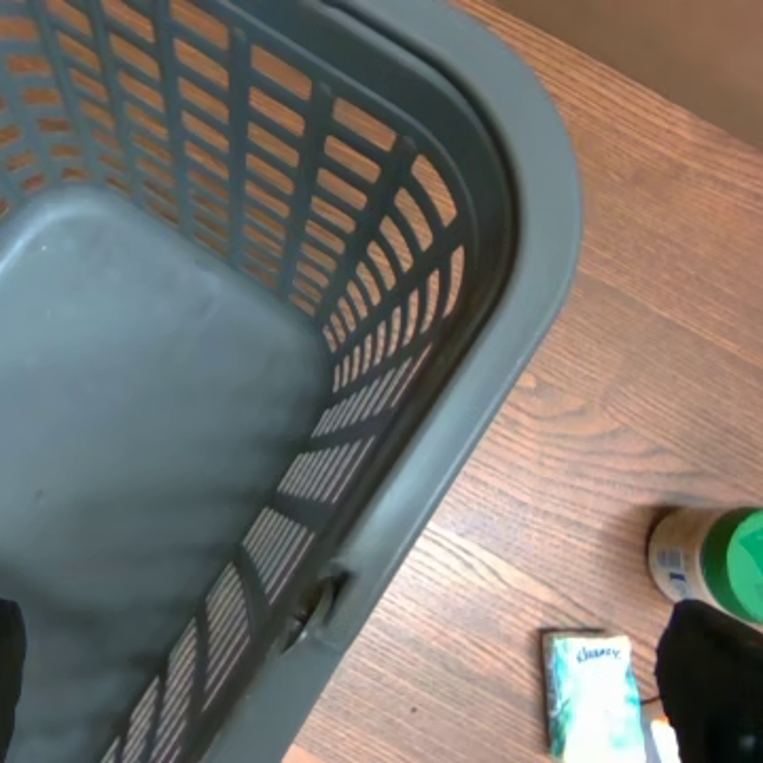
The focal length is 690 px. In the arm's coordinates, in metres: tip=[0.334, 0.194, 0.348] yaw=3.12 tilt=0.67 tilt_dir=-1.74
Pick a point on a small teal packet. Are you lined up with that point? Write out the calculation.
Small teal packet: pixel (588, 660)
Spot straight below the gripper: (291, 581)
Offset right in the image ~ 0.197 m
Offset up in the image ~ -0.066 m
Image right, in the arm's axes = (cos(yaw), sin(yaw)) = (cos(3.12), sin(3.12)) = (-1.000, 0.022)
Image up, in the arm's axes = (-sin(yaw), cos(yaw)) = (-0.022, -1.000)
Move = offset right * image right + offset up * image up = 0.197 * (-1.000, 0.022) + (-0.066) * (-0.022, -1.000) = (-0.196, 0.070) m
New position = tip + move = (0.334, 0.194) + (-0.196, 0.070) = (0.138, 0.264) m
Length of the move = sqrt((-0.196)**2 + 0.070**2) = 0.208 m
Lined up (within 0.02 m)? 0.208 >= 0.02, so no
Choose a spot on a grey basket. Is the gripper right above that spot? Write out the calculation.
Grey basket: pixel (115, 257)
Spot straight below the gripper: (291, 581)
Offset right in the image ~ -0.101 m
Offset up in the image ~ 0.179 m
Image right, in the arm's axes = (cos(yaw), sin(yaw)) = (cos(3.12), sin(3.12)) = (-1.000, 0.022)
Image up, in the arm's axes = (-sin(yaw), cos(yaw)) = (-0.022, -1.000)
Move = offset right * image right + offset up * image up = -0.101 * (-1.000, 0.022) + 0.179 * (-0.022, -1.000) = (0.097, -0.181) m
New position = tip + move = (0.334, 0.194) + (0.097, -0.181) = (0.431, 0.013) m
Length of the move = sqrt(0.097**2 + (-0.181)**2) = 0.205 m
Lined up (within 0.02 m)? 0.205 >= 0.02, so no
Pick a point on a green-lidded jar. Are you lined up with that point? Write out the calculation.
Green-lidded jar: pixel (738, 558)
Spot straight below the gripper: (291, 581)
Offset right in the image ~ 0.262 m
Offset up in the image ~ -0.002 m
Image right, in the arm's axes = (cos(yaw), sin(yaw)) = (cos(3.12), sin(3.12)) = (-1.000, 0.022)
Image up, in the arm's axes = (-sin(yaw), cos(yaw)) = (-0.022, -1.000)
Move = offset right * image right + offset up * image up = 0.262 * (-1.000, 0.022) + (-0.002) * (-0.022, -1.000) = (-0.262, 0.008) m
New position = tip + move = (0.334, 0.194) + (-0.262, 0.008) = (0.072, 0.202) m
Length of the move = sqrt((-0.262)**2 + 0.008**2) = 0.262 m
Lined up (within 0.02 m)? 0.262 >= 0.02, so no
